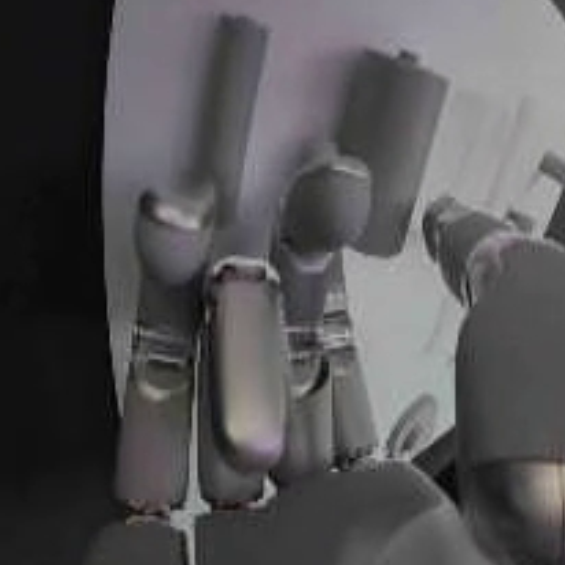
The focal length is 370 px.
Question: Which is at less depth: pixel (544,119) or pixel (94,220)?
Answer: Going with pixel (94,220).

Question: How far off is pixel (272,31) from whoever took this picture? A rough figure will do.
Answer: 108 mm, roughly.

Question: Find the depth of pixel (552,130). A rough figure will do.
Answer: 219 mm, roughly.

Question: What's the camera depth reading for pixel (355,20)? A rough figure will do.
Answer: The camera is 117 mm from pixel (355,20).

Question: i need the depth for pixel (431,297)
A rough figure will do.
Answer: 235 mm.

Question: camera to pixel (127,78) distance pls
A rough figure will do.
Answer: 96 mm or so.

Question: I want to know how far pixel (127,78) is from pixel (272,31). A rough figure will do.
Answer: The distance is about 46 mm.

